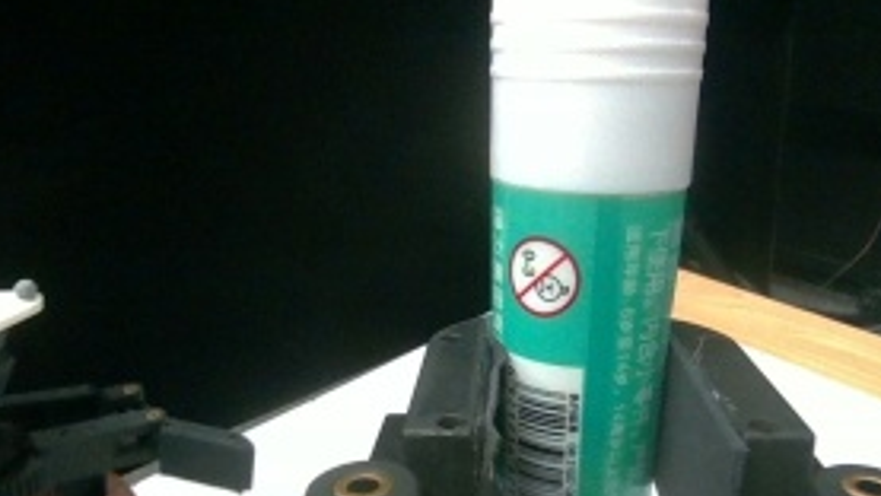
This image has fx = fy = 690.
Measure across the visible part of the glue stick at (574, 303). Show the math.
True size ≈ 2.3 cm
Edge pixels: (493, 300), (668, 308)
Apparent size = √((668 − 493)² + (308 − 300)²) = 175 px
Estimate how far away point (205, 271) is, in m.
0.891
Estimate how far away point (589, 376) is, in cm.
8.8
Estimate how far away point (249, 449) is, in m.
0.289
